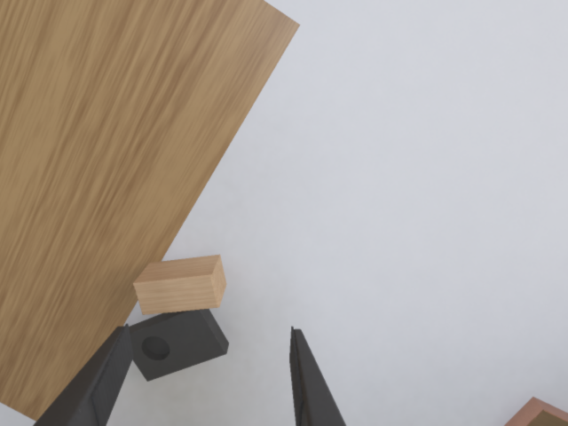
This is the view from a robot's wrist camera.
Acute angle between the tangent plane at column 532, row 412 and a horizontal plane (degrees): 89
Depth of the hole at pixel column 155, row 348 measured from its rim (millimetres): 7
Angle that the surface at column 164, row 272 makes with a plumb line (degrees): 0
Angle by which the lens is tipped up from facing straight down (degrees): 18
